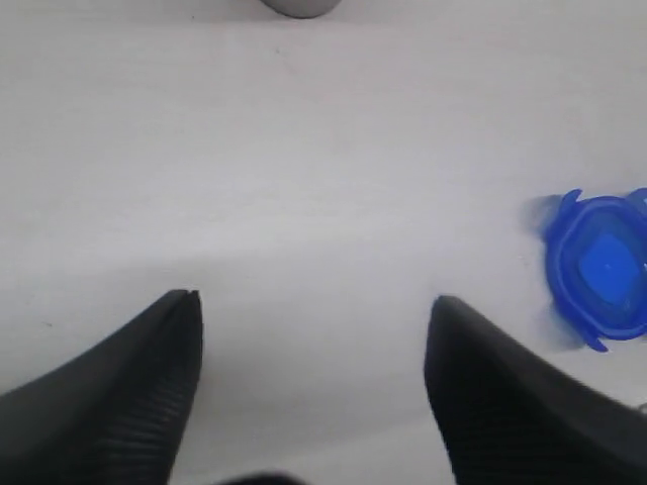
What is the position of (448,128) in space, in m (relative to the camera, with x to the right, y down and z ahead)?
(0.077, -0.056, 0.305)

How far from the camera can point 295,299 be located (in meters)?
0.266

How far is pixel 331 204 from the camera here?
28.0cm

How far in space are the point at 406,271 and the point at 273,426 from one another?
0.359 ft

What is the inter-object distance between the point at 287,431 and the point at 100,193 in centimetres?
15.3

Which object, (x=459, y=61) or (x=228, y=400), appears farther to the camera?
(x=459, y=61)

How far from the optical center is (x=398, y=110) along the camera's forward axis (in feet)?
0.981

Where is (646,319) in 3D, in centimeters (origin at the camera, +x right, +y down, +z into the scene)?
(20.0, 6.2, 31.0)

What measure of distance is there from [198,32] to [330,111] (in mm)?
84

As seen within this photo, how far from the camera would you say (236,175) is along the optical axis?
0.884ft

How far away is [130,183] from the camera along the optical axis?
0.839ft

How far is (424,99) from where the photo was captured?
30.4 cm

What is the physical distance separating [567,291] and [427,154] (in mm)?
117

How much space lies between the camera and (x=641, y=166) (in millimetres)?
335

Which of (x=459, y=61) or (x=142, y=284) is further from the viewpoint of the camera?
(x=459, y=61)

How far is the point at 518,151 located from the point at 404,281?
0.372ft

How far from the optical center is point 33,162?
246 millimetres

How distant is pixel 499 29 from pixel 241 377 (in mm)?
267

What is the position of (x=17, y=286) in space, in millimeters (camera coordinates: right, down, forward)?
(-142, 31, 236)

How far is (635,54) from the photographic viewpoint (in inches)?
13.74

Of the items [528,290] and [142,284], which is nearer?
[142,284]
